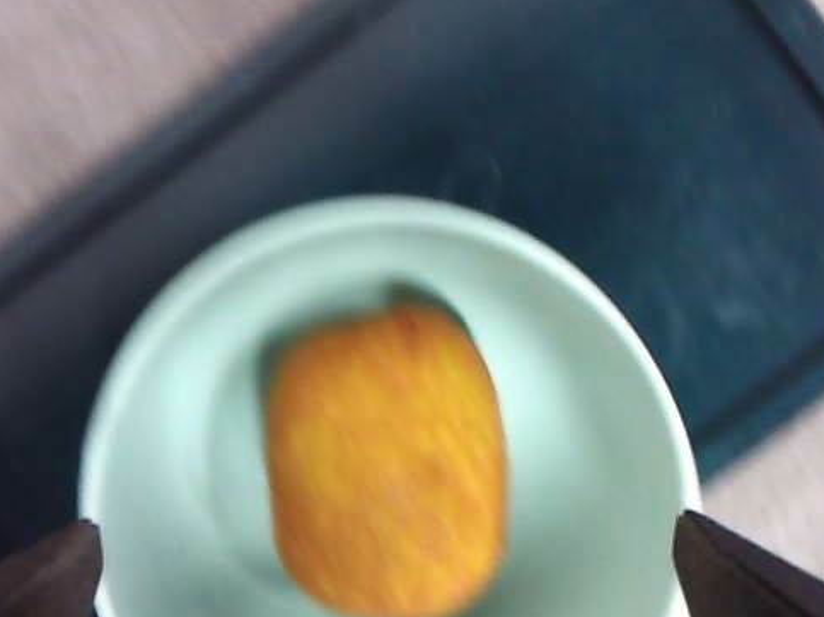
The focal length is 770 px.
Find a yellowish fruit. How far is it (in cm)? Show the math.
Pixel: (382, 464)
Opposite edges: (268, 477), (505, 455)
Size in the image = sqrt((505 - 268)^2 + (477 - 455)^2) = 238 px
Actual size: about 5.5 cm
Depth = focal length * actual size / size in the image = 770 * 5.5 / 238 = 17.8 cm
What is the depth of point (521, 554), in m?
0.20
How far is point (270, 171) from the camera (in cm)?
21.4
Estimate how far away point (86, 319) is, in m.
0.21
